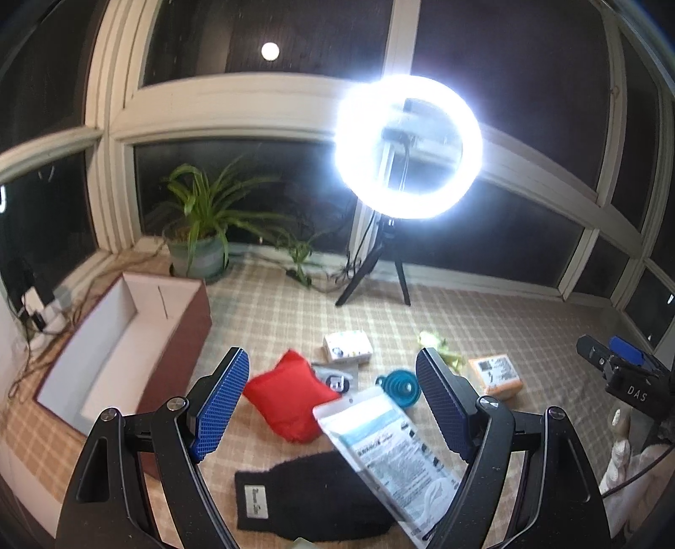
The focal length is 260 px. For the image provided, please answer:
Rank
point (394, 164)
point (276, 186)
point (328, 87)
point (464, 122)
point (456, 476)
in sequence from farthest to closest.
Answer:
point (276, 186)
point (394, 164)
point (328, 87)
point (464, 122)
point (456, 476)

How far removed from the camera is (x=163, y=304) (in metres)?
0.408

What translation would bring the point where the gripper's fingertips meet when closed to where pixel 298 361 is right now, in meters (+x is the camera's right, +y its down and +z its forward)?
(-0.050, 0.079, 0.222)

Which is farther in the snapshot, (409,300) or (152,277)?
(409,300)

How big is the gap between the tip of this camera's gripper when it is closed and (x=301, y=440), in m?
0.231

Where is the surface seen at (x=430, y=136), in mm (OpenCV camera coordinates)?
(205, -306, 463)

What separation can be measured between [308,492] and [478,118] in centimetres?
78.3

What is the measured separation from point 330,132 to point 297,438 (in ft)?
1.813

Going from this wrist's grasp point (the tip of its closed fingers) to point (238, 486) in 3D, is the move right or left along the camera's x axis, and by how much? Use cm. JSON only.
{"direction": "left", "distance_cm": 10.7}

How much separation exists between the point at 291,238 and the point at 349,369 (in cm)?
31.7

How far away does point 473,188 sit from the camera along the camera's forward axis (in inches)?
23.24

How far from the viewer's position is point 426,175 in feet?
1.792

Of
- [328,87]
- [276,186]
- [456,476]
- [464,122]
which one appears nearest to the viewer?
[456,476]

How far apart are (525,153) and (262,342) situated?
2.540 feet

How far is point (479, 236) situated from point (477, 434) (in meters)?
0.746

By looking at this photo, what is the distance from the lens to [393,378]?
384 millimetres

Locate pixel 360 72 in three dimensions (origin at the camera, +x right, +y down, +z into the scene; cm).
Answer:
(5.8, -43.9, 41.5)

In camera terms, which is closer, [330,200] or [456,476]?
[456,476]

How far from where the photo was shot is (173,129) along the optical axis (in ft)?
1.419

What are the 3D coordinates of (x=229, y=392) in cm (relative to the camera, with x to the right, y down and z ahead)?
(-4.1, 4.3, 8.9)

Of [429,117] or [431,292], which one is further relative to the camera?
[431,292]

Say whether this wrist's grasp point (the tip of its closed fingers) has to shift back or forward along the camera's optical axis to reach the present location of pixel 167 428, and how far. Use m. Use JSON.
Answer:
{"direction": "back", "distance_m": 0.075}

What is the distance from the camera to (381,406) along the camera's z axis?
34.3cm

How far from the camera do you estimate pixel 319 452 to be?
0.281m

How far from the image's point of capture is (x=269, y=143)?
1.721 feet

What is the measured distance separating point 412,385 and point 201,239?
0.507 meters

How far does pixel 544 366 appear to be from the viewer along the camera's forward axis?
0.466 m
